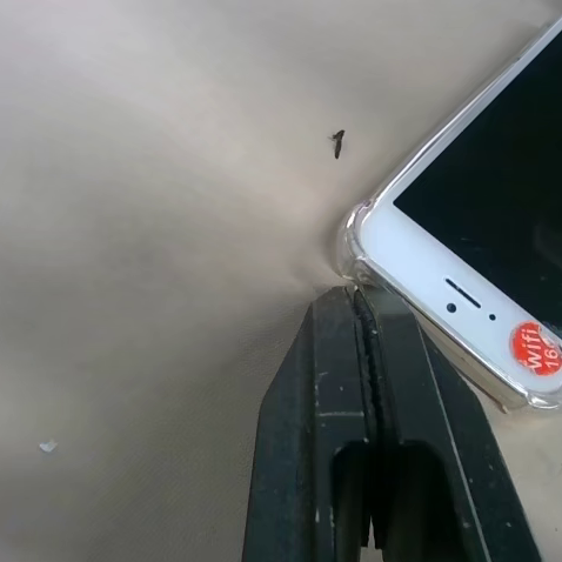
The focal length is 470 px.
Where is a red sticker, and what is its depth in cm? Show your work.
Location: (540, 346)
Endpoints: (515, 329), (554, 373)
Apparent size = sqrt((554 - 515)^2 + (373 - 329)^2) = 59 px
Real size ≈ 1.2 cm
Distance = focal length * real size / apparent size = 470 * 1.2 / 59 = 9.6 cm
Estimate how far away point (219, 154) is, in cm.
11.3
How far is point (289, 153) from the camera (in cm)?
11.6
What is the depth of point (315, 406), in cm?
6.0
